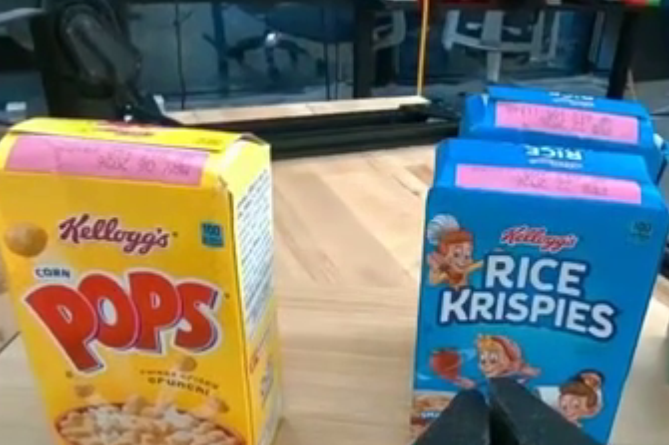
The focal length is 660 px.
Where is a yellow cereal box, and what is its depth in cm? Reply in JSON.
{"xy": [126, 204], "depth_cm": 17.8}
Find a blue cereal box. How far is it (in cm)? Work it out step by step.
Position in the image: (548, 214)
Endpoints: (422, 282), (647, 299)
Apparent size = sqrt((647 - 422)**2 + (299 - 282)**2) = 226 px
Physical size ~ 6.8 cm
Distance from the camera = focal length * physical size / apparent size = 660 * 6.8 / 226 = 19.9 cm
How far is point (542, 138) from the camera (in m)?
0.230
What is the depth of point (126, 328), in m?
0.198
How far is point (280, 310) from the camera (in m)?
0.353
